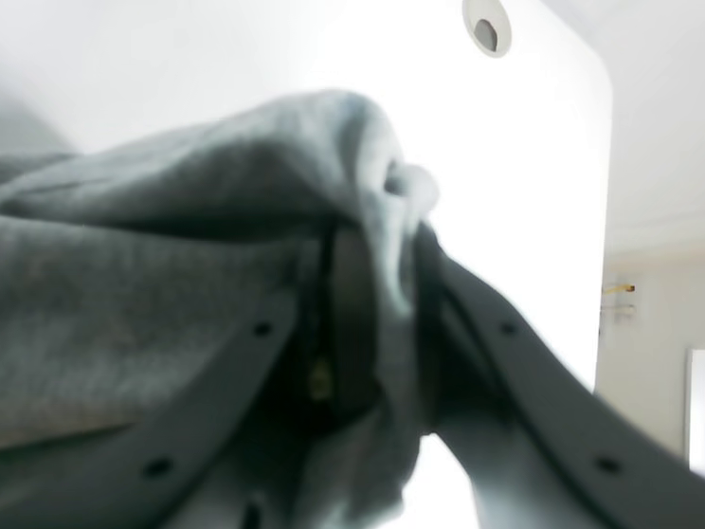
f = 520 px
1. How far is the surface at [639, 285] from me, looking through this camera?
The surface at [639, 285] sits about 1.393 meters away.
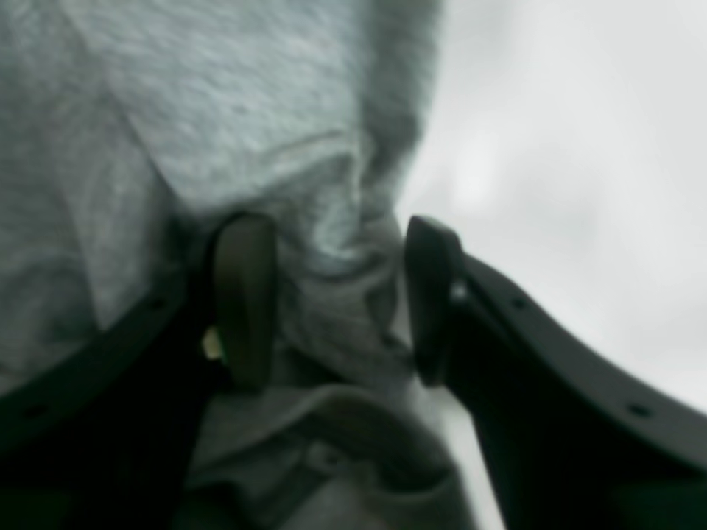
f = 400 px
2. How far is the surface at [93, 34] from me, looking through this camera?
The surface at [93, 34] sits about 0.096 meters away.
